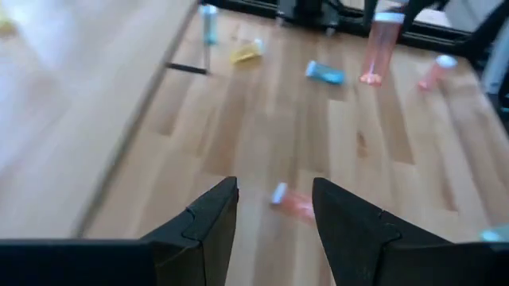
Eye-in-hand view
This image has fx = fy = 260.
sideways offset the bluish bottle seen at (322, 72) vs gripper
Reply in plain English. Just about 10.2cm right.
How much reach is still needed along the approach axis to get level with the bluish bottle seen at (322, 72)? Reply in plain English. Close to 36.3cm.
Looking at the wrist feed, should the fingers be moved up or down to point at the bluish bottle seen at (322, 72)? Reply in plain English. The answer is up.
